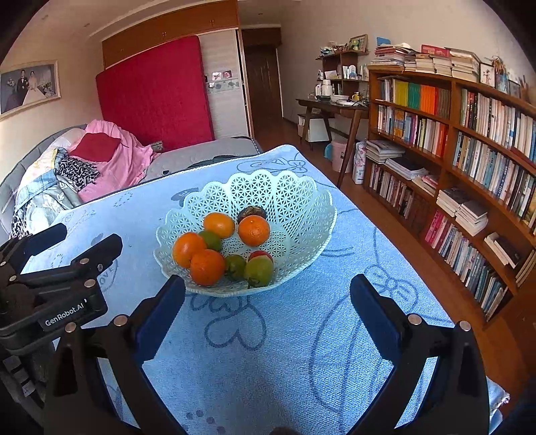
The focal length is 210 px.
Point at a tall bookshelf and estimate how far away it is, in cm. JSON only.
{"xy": [423, 213], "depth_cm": 111.0}
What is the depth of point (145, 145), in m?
2.59
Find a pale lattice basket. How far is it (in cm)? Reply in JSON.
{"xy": [302, 213], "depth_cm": 27.1}
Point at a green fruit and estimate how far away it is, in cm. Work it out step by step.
Position in the image: (259, 268)
Endpoints: (244, 271), (273, 271)
Size in pixels = 273 - 244 = 29 px
Real size ≈ 2.7 cm
Depth = focal length × real size / size in pixels = 210 × 2.7 / 29 = 19.6 cm
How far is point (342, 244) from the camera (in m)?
0.25
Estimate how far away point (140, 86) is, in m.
2.12
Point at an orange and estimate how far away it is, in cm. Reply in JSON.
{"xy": [207, 268], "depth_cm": 18.5}
